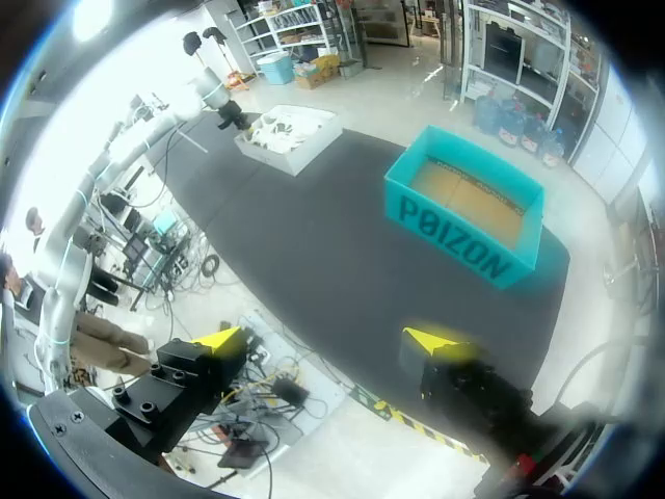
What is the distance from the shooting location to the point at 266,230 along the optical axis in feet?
2.235

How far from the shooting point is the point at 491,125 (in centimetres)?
146.6

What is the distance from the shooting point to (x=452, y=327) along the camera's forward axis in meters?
0.440

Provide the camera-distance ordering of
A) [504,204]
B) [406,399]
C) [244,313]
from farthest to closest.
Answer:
[244,313] → [504,204] → [406,399]

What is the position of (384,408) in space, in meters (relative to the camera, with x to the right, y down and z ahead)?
(0.335, 0.881, 0.978)

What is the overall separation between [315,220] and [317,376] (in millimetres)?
863

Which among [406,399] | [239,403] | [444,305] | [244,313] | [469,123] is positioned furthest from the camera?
[469,123]

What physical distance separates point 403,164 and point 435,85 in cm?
298.9

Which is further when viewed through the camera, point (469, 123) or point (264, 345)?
point (469, 123)

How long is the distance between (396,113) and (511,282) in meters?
2.285

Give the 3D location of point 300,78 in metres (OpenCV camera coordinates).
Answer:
(-0.370, -2.582, 2.502)

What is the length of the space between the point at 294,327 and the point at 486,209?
65.5 cm

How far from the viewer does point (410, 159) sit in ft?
1.777

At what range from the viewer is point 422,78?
7.467 ft

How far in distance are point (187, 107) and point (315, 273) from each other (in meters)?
0.732

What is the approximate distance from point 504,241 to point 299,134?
0.833 meters

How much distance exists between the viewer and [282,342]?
116.3cm

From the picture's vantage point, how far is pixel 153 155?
143.0 centimetres

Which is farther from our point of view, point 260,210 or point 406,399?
point 260,210

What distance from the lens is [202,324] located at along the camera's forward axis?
1.457 meters

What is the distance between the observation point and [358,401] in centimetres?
102.8

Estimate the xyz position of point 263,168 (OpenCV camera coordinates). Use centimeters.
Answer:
(-25.2, -33.6, 81.9)

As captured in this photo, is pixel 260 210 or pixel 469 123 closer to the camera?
pixel 260 210
